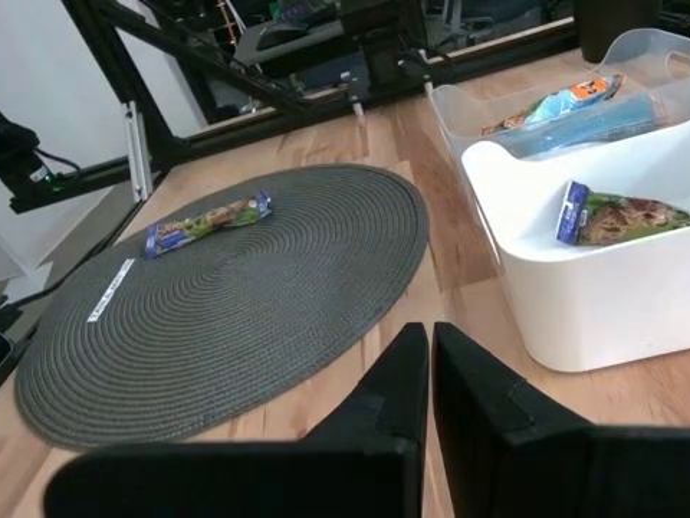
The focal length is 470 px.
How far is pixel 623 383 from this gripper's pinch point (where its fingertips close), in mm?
163

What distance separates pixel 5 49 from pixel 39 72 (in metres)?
0.168

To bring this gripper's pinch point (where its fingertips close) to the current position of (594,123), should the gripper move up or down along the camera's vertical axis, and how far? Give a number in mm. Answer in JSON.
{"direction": "up", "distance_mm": 128}

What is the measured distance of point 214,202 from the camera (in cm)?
57.9

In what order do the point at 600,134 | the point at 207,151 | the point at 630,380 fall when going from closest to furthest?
1. the point at 630,380
2. the point at 600,134
3. the point at 207,151

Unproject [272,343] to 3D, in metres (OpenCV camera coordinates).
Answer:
(-0.049, 0.057, 0.324)

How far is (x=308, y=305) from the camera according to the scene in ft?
1.138

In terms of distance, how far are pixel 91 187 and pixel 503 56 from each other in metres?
0.702

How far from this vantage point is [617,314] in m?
0.200

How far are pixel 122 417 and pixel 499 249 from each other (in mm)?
259

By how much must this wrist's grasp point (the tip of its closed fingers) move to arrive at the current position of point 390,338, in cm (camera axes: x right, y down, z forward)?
(1.0, 3.1, 18.4)

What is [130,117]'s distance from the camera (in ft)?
2.376

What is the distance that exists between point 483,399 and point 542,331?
0.169 m

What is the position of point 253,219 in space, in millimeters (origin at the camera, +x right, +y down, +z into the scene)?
(-93, -41, 490)

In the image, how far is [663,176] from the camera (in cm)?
30.1

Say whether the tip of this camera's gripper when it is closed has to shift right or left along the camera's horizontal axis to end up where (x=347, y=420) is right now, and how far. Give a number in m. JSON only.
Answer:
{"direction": "left", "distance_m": 0.018}

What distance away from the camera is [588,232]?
0.967ft

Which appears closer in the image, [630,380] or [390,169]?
[630,380]

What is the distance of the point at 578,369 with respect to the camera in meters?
0.224

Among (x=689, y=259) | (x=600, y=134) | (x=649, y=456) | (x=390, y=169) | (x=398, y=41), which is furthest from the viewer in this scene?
(x=398, y=41)

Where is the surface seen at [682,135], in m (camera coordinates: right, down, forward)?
(0.220, -0.080, 0.288)

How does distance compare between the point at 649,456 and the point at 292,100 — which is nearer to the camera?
the point at 649,456

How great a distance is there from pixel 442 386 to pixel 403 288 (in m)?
0.245

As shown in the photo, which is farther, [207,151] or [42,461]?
[207,151]

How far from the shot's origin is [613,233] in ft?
0.920

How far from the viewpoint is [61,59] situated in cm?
270.0

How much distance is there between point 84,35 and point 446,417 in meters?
0.770
